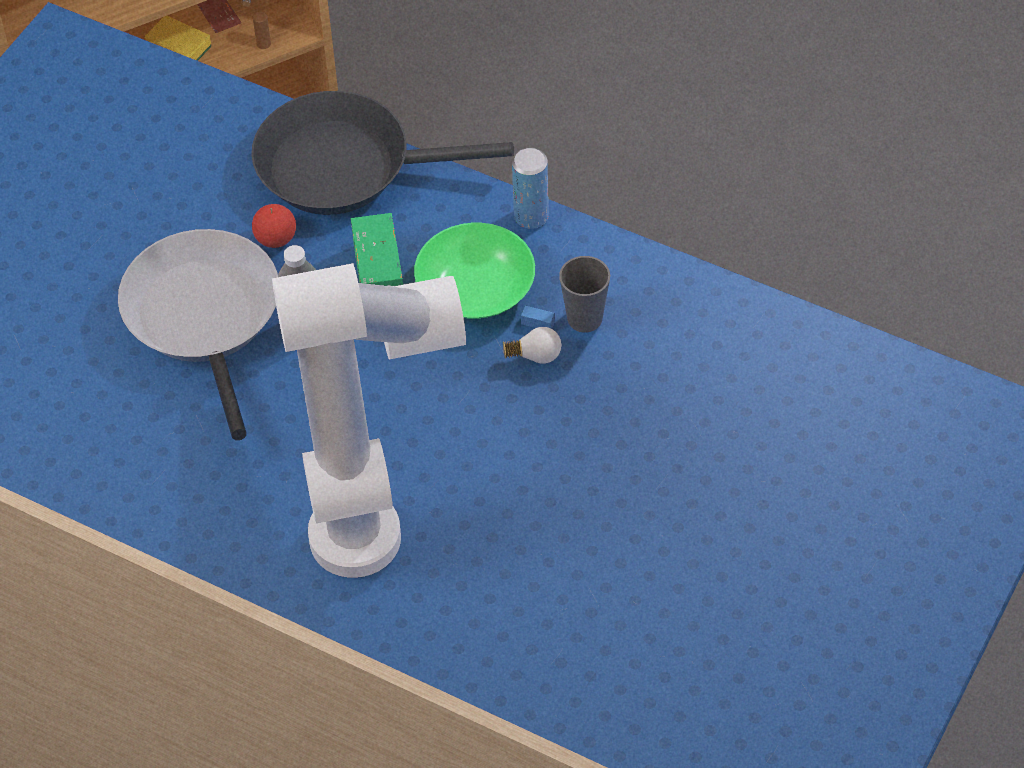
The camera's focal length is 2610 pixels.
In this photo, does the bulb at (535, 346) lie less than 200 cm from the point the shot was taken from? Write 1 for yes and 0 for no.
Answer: 0
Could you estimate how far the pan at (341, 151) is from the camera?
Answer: 408 cm
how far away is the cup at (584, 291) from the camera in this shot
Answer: 387 cm
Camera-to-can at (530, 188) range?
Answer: 390 cm
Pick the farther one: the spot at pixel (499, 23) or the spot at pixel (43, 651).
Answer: the spot at pixel (499, 23)
